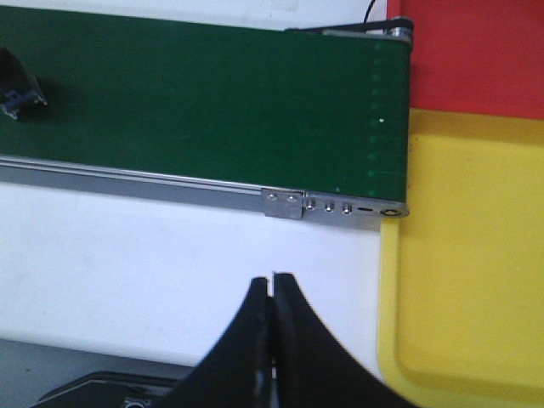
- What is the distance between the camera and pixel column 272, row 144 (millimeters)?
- 333 mm.
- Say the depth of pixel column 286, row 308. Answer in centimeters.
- 9.4 cm.
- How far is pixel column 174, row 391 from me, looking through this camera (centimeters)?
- 6.6 cm.
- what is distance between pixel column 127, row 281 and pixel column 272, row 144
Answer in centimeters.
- 17.5 cm.
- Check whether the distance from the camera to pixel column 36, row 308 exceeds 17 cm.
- Yep.
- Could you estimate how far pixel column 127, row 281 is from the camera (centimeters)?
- 36.9 cm.
